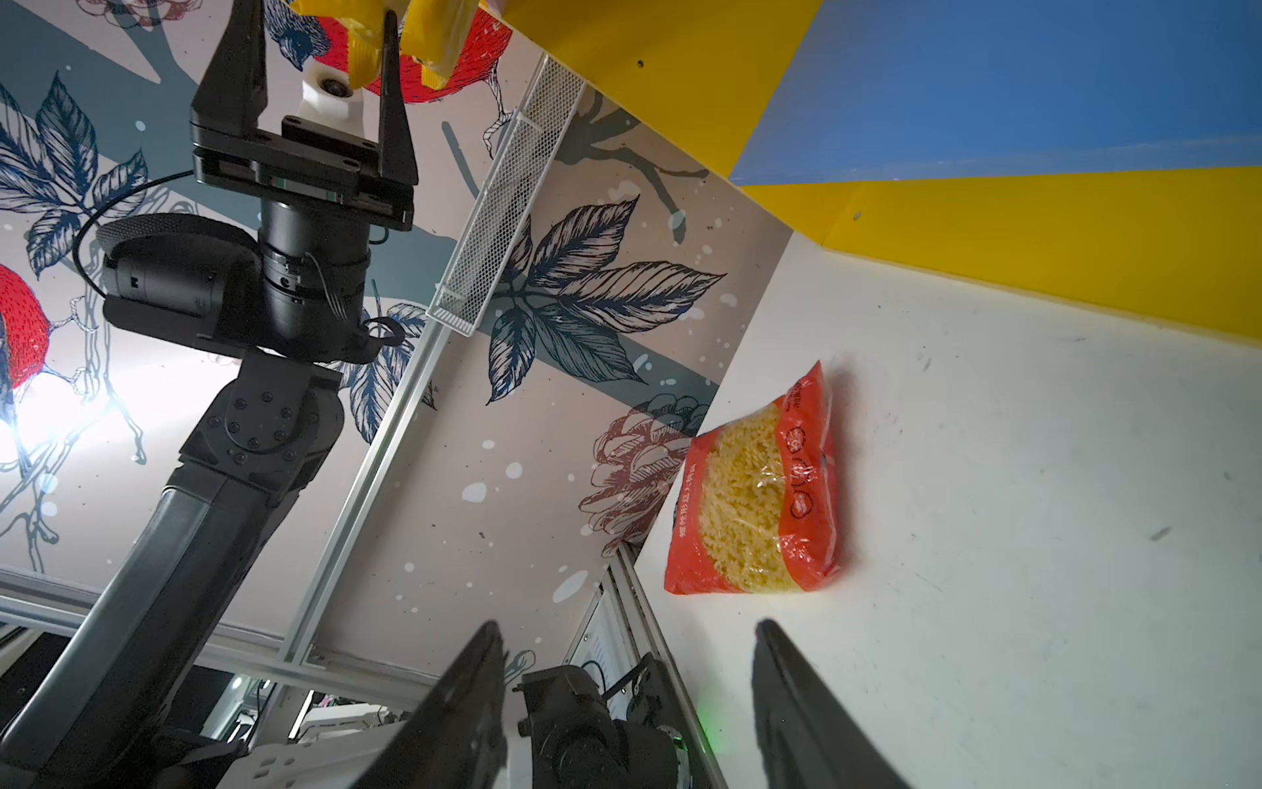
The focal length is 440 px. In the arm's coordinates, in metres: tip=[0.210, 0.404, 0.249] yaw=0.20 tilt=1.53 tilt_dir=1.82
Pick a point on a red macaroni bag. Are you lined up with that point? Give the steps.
Red macaroni bag: pixel (758, 498)
Spot straight below the gripper: below the picture
Error right in the picture ≈ -0.090 m
Error up in the picture ≈ 0.231 m
Picture right, in the arm's axes = (cos(yaw), sin(yaw)) = (cos(0.20), sin(0.20)) = (0.980, 0.199)
Picture up, in the arm's axes = (-sin(yaw), cos(yaw)) = (-0.199, 0.980)
Move = error right × picture right + error up × picture up = -0.090 × (0.980, 0.199) + 0.231 × (-0.199, 0.980) = (-0.134, 0.208) m
New position = tip + move = (0.210, 0.404) + (-0.134, 0.208) = (0.076, 0.612) m
Length of the move = √((-0.134)² + 0.208²) = 0.247 m
Lined up (within 0.02 m)? 0.247 ≥ 0.02, so no
